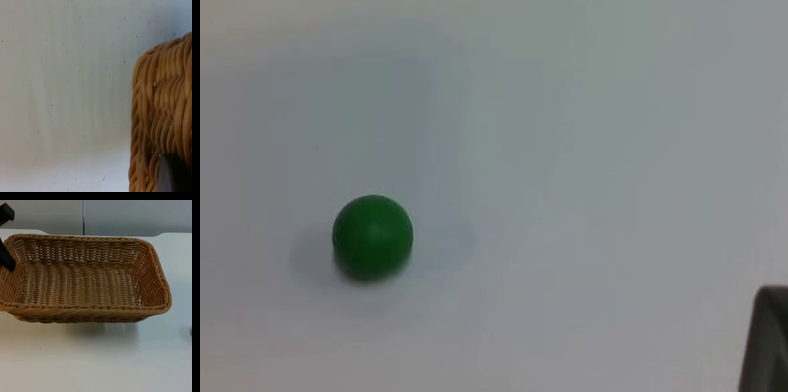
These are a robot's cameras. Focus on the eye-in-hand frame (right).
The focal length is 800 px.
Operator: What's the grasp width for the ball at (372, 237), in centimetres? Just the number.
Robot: 4.3
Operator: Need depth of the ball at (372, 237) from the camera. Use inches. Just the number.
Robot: 16.7
